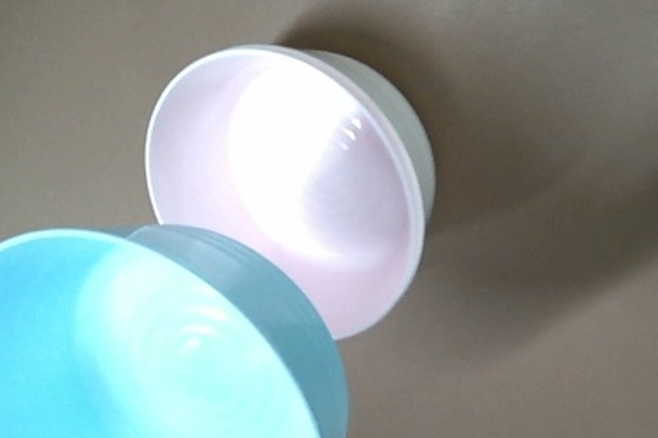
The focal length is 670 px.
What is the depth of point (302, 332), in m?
0.16
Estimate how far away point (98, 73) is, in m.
0.34
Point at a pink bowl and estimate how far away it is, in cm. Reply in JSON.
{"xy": [282, 171], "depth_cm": 29.4}
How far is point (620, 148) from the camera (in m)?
0.25
